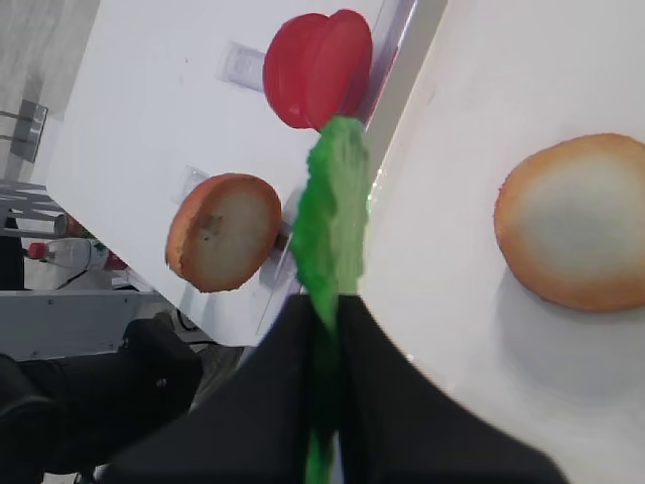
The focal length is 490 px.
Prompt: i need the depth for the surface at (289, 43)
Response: 31.3 centimetres.

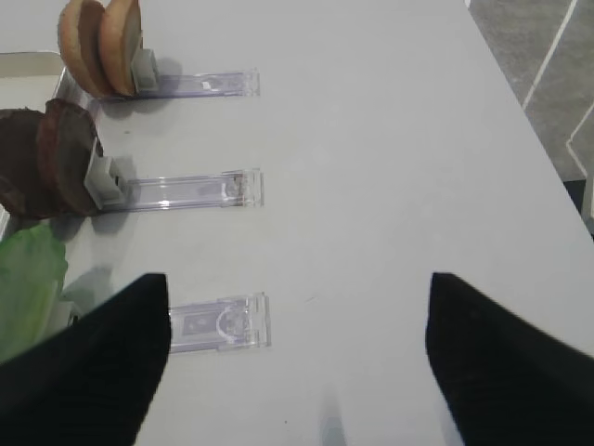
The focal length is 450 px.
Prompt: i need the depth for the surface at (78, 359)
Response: 7.7 centimetres.

